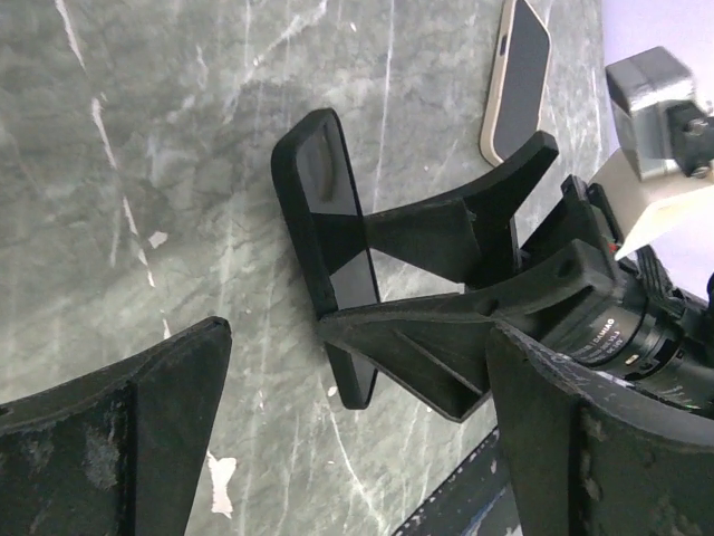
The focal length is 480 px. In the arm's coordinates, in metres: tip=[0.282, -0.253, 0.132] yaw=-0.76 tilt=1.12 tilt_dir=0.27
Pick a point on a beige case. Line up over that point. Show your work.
Beige case: pixel (500, 60)
Where the gripper would land: (183, 305)
Error right in the picture ≈ 0.262 m
Error up in the picture ≈ 0.194 m
Picture right, in the arm's axes = (cos(yaw), sin(yaw)) = (cos(-0.76), sin(-0.76)) = (0.725, -0.689)
Picture up, in the arm's axes = (-sin(yaw), cos(yaw)) = (0.689, 0.725)
Move = error right · picture right + error up · picture up = 0.262 · (0.725, -0.689) + 0.194 · (0.689, 0.725) = (0.324, -0.040) m
New position = tip + move = (0.282, -0.253) + (0.324, -0.040) = (0.606, -0.293) m
Length of the move = √(0.324² + (-0.040)²) = 0.326 m
Lined up before moving (within 0.02 m)? 0.326 ≥ 0.02, so no
